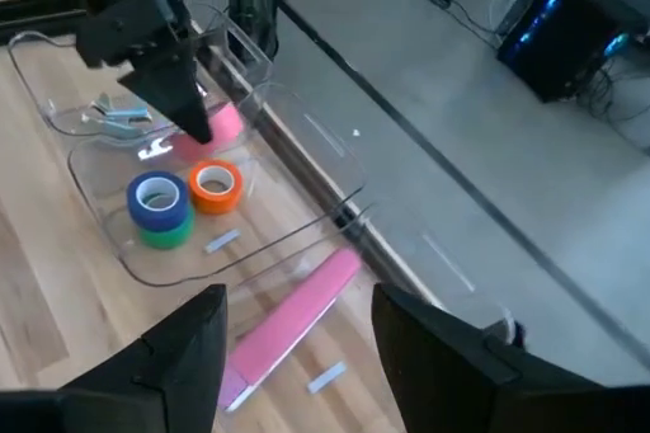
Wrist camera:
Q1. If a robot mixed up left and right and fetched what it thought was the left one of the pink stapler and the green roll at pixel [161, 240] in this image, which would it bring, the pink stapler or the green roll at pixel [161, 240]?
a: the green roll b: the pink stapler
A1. b

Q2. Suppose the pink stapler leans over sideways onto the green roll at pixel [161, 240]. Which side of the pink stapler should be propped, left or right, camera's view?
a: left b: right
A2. a

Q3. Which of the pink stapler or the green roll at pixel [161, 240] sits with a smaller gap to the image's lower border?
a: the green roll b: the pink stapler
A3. b

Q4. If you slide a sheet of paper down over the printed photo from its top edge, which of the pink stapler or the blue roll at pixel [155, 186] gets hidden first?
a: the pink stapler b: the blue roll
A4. b

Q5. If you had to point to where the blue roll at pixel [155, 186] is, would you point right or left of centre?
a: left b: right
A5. a

